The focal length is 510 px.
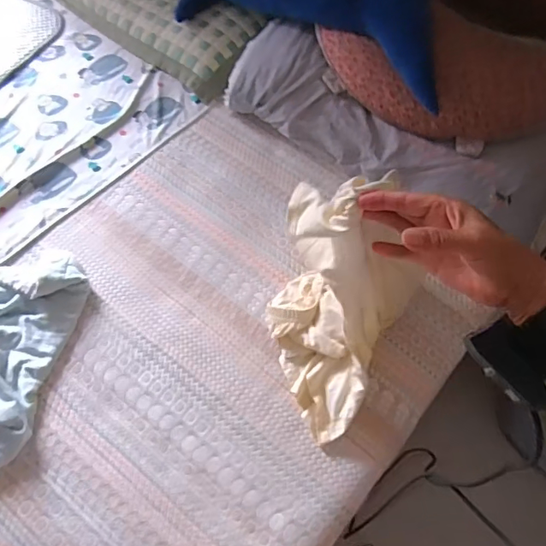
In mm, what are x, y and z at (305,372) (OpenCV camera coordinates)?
(53, 158, 834)

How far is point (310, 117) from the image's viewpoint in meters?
0.974

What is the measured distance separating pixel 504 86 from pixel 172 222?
2.131 feet

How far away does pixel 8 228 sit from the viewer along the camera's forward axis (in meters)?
0.969

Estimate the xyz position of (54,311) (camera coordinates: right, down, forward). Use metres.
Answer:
(-0.376, 0.064, 0.877)

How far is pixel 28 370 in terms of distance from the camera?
32.77 inches

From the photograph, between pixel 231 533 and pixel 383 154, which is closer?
pixel 231 533

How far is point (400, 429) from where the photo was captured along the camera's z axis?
835mm

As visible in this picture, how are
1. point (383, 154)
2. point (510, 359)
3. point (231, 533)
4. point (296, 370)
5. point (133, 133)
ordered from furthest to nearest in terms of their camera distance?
1. point (133, 133)
2. point (383, 154)
3. point (296, 370)
4. point (231, 533)
5. point (510, 359)

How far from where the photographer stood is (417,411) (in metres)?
0.852

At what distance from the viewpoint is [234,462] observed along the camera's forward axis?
79.6 centimetres

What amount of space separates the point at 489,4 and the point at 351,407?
86.8 cm

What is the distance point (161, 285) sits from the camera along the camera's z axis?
3.017 feet

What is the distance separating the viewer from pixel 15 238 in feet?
3.136

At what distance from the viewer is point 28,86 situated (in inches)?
44.51

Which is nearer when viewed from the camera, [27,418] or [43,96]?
[27,418]

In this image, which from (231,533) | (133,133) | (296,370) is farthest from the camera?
(133,133)

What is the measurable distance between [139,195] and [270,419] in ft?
1.635

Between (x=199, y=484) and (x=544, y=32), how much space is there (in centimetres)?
105.0

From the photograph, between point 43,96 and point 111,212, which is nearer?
point 111,212

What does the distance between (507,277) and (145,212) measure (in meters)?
0.739

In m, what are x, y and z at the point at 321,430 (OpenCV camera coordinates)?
(0.075, 0.241, 0.810)

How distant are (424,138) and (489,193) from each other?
0.512 feet
